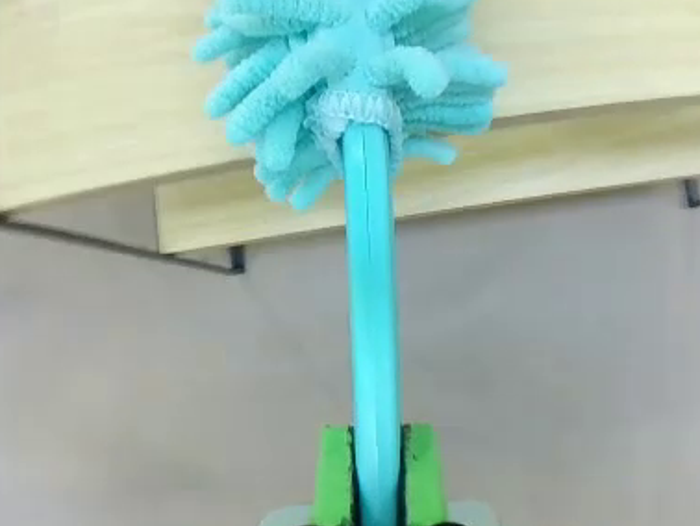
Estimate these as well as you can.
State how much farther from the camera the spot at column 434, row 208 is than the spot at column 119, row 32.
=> 0.164 m
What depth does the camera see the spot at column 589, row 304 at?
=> 0.532 m
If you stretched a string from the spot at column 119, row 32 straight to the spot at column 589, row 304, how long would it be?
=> 0.434 m
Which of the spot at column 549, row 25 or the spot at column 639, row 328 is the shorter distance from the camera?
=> The spot at column 549, row 25
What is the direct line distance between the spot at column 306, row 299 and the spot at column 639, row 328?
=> 0.284 m
